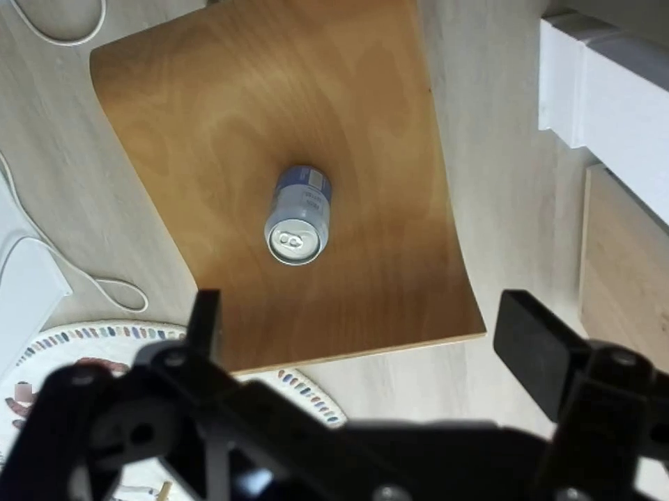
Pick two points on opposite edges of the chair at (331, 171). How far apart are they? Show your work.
Real size: about 35.6 cm
Edge pixels: (156, 208), (441, 149)
Size in the image = sqrt((441 - 156)^2 + (208 - 149)^2) = 291 px
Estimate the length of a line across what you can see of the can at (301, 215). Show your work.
Real size: about 6.6 cm
Edge pixels: (270, 214), (329, 217)
Size in the image = sqrt((329 - 270)^2 + (217 - 214)^2) = 59 px
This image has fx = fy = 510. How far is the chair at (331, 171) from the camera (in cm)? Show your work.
Distance = focal length * real size / size in the image = 510 * 35.6 / 291 = 62.4 cm
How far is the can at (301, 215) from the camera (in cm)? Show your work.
Distance = focal length * real size / size in the image = 510 * 6.6 / 59 = 57.1 cm
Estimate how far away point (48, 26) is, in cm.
106.6
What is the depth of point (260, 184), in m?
0.630
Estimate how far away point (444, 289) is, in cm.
64.6
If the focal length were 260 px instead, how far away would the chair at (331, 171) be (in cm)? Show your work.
Distance = focal length * real size / size in the image = 260 * 35.6 / 291 = 31.8 cm
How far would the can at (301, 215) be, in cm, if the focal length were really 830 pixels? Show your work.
Distance = focal length * real size / size in the image = 830 * 6.6 / 59 = 92.8 cm
